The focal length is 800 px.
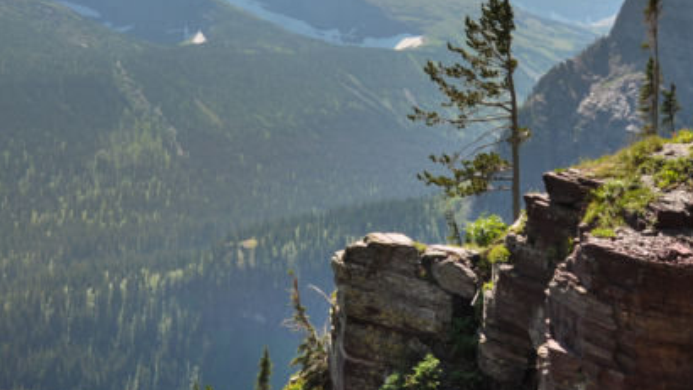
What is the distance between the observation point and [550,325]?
25026mm

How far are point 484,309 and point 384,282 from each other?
6.53 metres

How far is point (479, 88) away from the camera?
44964 mm

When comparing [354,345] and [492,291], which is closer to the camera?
[492,291]

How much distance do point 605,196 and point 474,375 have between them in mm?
12245

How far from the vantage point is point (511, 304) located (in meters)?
31.0

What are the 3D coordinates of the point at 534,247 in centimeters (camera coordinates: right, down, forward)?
(707, 190, 2989)

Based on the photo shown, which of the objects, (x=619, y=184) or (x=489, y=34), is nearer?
(x=619, y=184)

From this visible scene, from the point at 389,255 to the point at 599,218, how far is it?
1556cm

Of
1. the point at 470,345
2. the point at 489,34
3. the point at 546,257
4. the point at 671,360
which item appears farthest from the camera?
the point at 489,34

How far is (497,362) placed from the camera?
31.9m

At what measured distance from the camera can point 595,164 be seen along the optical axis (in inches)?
1116

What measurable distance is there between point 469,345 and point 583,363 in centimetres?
1268

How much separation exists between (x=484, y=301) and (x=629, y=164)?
10.4m

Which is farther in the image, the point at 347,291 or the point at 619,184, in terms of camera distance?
the point at 347,291

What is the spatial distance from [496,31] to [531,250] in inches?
664

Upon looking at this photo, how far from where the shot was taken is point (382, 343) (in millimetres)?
38306

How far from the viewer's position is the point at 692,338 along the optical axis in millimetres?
21068

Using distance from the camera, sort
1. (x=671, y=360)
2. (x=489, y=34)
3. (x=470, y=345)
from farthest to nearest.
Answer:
1. (x=489, y=34)
2. (x=470, y=345)
3. (x=671, y=360)

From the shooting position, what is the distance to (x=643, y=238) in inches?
847

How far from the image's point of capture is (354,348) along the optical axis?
3902 cm

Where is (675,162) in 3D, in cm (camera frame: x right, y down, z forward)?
(966, -96, 2313)

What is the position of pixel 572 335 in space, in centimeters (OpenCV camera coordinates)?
(657, 401, 2347)
